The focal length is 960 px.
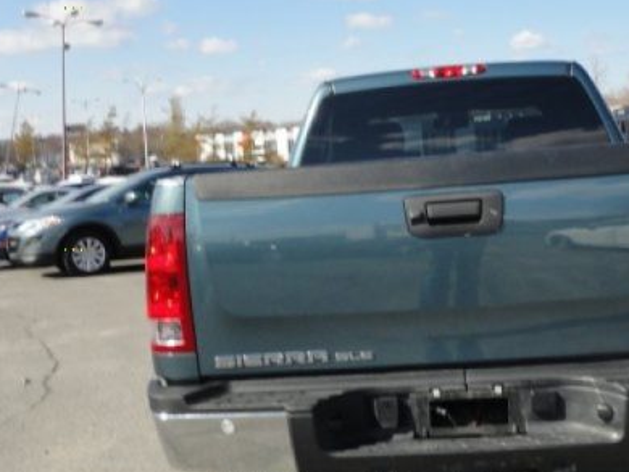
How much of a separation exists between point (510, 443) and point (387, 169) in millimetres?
979

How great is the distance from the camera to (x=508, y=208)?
314 cm

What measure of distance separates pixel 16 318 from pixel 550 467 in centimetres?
949

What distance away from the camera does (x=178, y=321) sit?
11.1ft

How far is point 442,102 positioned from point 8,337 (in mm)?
6757

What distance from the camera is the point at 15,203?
79.1 feet

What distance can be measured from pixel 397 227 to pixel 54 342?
7179mm

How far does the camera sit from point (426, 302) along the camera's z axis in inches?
127

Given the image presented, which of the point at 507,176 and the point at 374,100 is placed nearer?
the point at 507,176

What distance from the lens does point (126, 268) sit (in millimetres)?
16844

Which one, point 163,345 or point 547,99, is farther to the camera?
point 547,99

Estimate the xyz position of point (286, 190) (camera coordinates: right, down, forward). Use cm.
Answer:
(-9, -15, 326)

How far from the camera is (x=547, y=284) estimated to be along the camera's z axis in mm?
3148

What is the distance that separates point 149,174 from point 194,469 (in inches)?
571

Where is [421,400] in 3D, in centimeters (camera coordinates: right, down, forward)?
(36, 54, 320)

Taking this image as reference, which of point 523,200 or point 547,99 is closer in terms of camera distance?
point 523,200

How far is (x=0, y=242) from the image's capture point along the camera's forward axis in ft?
60.2

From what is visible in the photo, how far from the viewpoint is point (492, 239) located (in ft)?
10.4

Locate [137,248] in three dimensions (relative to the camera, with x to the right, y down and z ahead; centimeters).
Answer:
(-295, 20, 1644)

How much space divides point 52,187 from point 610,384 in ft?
72.4

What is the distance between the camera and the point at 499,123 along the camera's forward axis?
4896mm
